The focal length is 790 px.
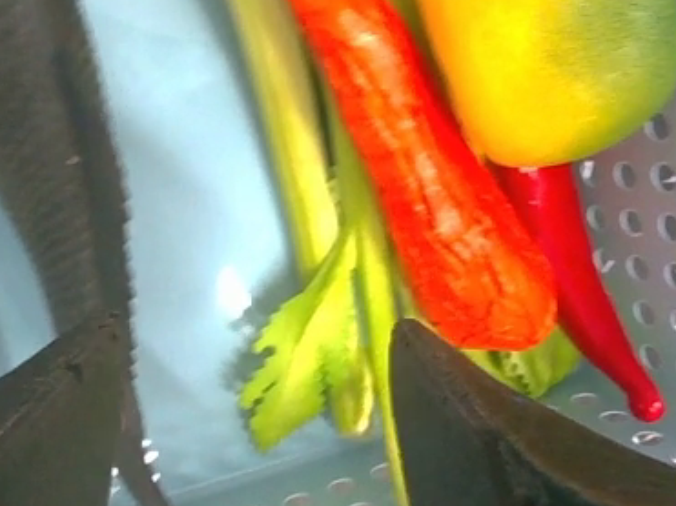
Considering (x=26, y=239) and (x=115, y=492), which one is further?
(x=115, y=492)

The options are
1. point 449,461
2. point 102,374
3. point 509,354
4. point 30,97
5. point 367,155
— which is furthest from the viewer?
point 509,354

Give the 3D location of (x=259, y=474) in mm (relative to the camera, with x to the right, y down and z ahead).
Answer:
(-26, 72, 256)

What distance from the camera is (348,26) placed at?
188 mm

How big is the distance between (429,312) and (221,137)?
0.081 metres

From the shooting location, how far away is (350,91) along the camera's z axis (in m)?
0.195

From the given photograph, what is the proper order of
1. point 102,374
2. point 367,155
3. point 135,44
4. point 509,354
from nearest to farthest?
point 102,374, point 367,155, point 135,44, point 509,354

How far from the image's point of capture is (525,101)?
0.591ft

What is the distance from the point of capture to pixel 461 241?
0.213 m

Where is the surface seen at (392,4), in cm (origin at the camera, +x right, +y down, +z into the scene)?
(1.4, -6.4, 20.3)

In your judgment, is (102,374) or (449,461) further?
(102,374)

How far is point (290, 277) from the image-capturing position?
0.825 ft

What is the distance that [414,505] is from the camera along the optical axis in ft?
0.415

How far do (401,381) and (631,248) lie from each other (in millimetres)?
138

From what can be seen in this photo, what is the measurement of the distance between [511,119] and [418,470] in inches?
3.61

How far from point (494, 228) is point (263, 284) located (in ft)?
0.246

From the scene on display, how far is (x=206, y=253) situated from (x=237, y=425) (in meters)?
0.057

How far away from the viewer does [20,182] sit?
0.183 meters

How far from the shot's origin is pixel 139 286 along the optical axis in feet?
0.783

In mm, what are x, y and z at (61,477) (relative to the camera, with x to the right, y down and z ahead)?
(-37, 30, 102)

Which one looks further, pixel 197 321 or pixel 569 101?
pixel 197 321

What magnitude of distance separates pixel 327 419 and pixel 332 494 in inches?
1.09

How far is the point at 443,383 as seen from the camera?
0.362 ft
